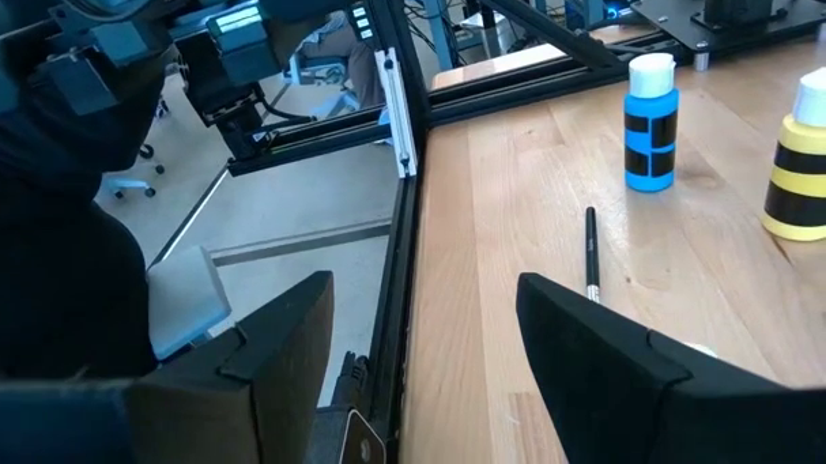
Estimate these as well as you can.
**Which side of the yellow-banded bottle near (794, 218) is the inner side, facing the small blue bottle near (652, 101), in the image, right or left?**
left

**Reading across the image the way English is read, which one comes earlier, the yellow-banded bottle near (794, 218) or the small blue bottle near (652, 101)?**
the small blue bottle

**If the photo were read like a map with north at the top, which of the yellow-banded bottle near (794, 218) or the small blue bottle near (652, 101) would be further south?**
the yellow-banded bottle

